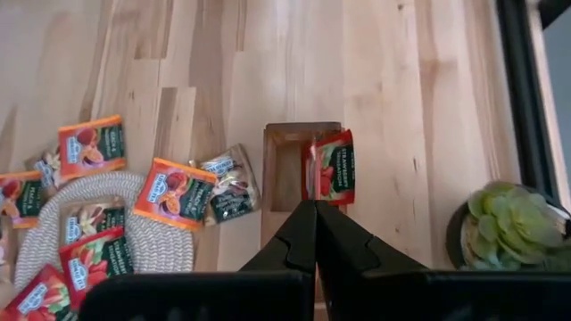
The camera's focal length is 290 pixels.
Input: distance camera the surface at (399, 101)
[inches] Round it.
Output: Around 13 in
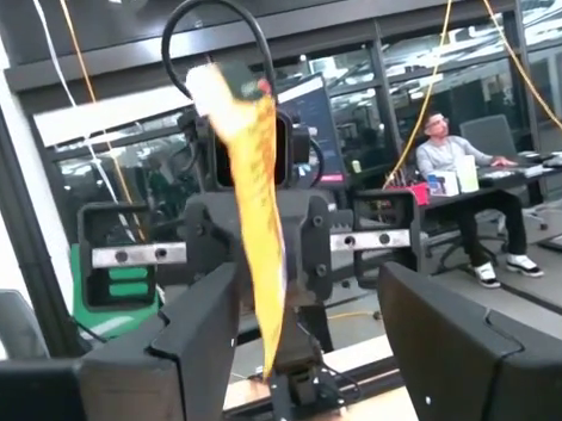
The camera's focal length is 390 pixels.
Input: distance camera the surface at (23, 91)
[inches] Round it.
Output: Around 135 in
